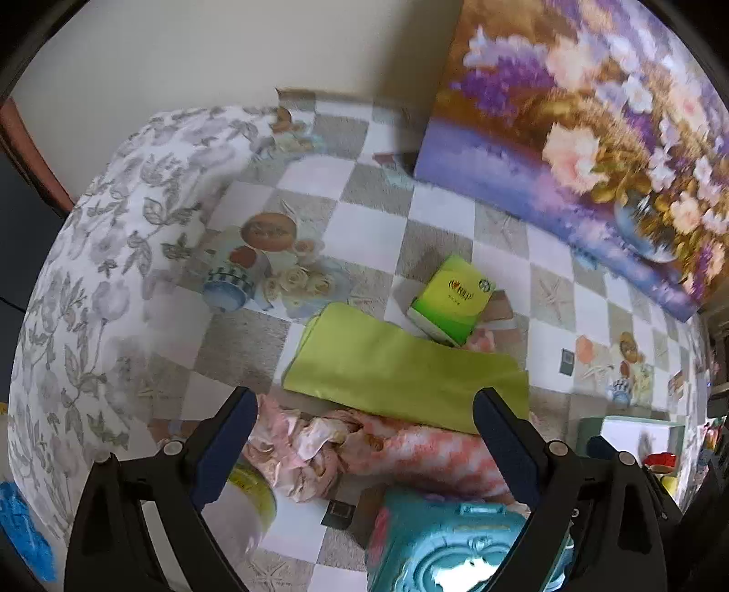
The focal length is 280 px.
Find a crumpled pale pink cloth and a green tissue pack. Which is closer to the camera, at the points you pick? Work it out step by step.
Crumpled pale pink cloth: pixel (305, 446), depth: about 15.5 cm
Green tissue pack: pixel (450, 301), depth: about 19.9 cm
Depths: 15.5 < 19.9
Closer: crumpled pale pink cloth
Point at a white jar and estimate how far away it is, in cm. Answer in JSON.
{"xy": [246, 501], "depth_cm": 11.4}
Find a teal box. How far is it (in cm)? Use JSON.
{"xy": [455, 542], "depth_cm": 9.3}
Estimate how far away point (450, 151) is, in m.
0.229
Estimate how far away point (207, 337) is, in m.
0.198
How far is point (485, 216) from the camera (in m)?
0.259
